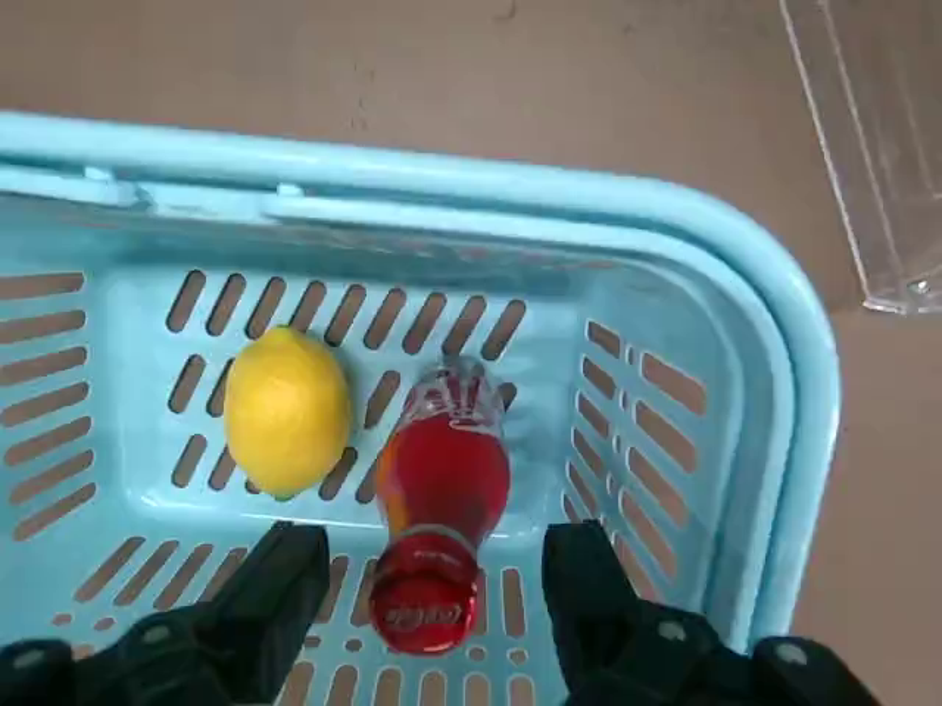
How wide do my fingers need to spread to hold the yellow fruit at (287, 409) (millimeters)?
60mm

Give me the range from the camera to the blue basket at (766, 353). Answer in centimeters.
14.0cm

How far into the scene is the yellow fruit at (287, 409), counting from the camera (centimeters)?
26.4cm

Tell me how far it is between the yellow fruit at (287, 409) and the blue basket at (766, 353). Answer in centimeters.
20.3cm

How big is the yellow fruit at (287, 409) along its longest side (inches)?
3.4in

